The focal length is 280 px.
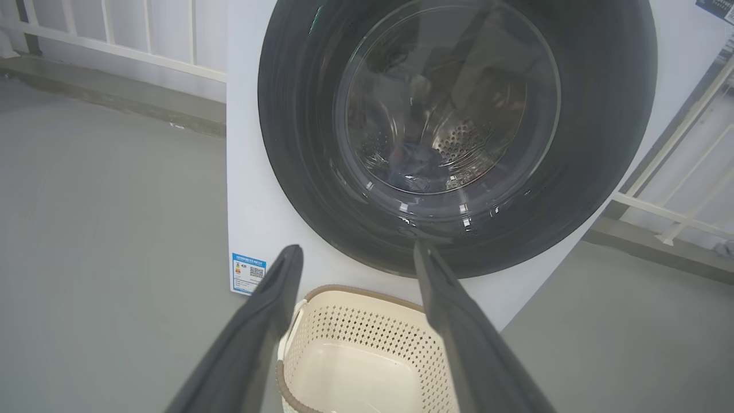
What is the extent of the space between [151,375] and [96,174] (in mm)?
655

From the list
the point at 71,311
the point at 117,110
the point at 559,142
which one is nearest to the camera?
the point at 559,142

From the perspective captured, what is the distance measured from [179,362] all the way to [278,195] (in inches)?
12.68

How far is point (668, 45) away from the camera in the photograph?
1.014 feet

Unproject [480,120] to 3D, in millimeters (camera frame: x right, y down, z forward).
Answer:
(162, -111, 398)

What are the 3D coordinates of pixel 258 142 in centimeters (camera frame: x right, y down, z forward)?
(-16.0, -8.3, 41.2)

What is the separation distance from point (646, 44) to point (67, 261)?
0.982 meters

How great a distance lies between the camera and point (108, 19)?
0.931m

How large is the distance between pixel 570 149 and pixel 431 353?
412 mm

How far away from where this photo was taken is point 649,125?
1.172 ft

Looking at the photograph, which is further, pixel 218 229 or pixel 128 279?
pixel 218 229

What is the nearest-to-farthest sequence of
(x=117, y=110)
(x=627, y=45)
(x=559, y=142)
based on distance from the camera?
(x=627, y=45) < (x=559, y=142) < (x=117, y=110)

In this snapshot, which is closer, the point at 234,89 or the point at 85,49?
the point at 234,89

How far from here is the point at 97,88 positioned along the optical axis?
1.004m

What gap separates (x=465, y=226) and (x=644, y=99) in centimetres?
25.8

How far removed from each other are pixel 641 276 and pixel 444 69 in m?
1.377

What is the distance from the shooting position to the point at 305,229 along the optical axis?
48.3cm

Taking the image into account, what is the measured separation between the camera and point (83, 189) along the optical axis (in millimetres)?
716

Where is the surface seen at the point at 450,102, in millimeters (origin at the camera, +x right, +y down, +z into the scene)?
(117, -134, 390)

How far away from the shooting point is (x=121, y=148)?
880 millimetres

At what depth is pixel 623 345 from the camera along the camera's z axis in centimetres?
75.2

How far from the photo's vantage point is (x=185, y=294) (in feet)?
1.830

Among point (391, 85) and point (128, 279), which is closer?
point (391, 85)
